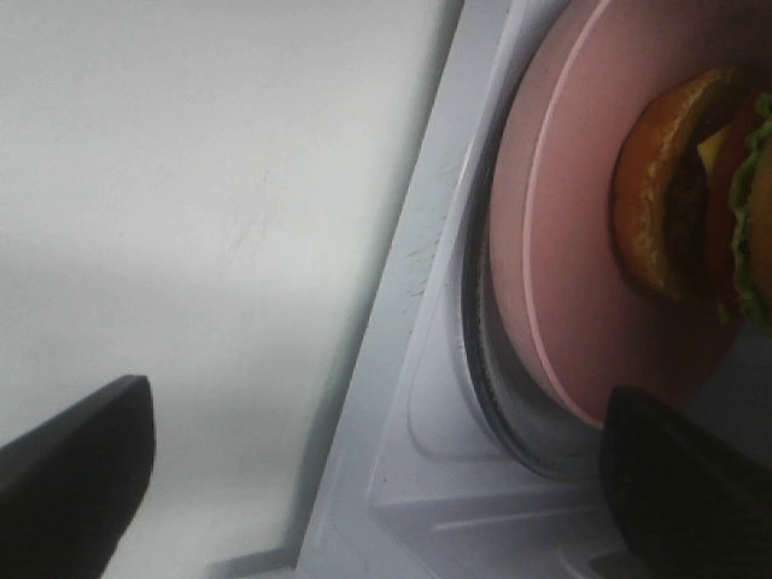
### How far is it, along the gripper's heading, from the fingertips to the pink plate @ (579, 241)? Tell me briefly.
The along-axis distance from the fingertips to the pink plate @ (579, 241) works out to 144 mm.

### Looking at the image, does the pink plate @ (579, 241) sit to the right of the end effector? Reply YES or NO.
YES.

